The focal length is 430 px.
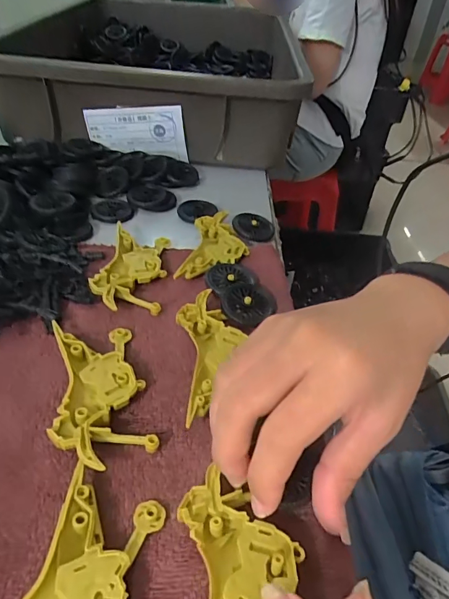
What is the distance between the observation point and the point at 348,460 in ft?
0.644

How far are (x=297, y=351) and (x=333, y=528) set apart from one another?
0.273 feet

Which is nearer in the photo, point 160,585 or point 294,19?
point 160,585

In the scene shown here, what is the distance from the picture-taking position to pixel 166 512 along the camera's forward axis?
0.657ft

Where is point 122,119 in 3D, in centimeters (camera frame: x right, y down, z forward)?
(-11.2, -19.7, 46.6)

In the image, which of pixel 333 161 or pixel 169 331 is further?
pixel 333 161

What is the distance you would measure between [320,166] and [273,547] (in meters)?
1.190

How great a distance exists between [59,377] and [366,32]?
43.19 inches

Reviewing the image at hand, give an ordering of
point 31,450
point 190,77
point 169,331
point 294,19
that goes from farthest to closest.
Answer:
point 294,19 → point 190,77 → point 169,331 → point 31,450

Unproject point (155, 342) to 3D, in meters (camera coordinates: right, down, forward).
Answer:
(-0.045, 0.028, 0.281)

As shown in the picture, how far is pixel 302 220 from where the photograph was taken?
1494 mm

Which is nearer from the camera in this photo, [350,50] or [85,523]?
[85,523]

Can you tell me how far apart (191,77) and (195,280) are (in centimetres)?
22.8

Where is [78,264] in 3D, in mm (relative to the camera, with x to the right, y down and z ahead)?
(-111, -27, 325)

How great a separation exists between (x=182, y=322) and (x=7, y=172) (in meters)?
0.243

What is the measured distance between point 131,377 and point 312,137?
1049 millimetres

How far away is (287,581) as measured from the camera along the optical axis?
17.1cm

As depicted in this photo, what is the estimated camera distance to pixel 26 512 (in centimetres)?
19.8

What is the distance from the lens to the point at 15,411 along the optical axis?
0.235 meters

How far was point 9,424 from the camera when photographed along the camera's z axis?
22.9cm

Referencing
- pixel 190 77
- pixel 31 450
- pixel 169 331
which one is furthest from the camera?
pixel 190 77

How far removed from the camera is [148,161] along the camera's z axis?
456 mm

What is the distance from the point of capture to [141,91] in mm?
435
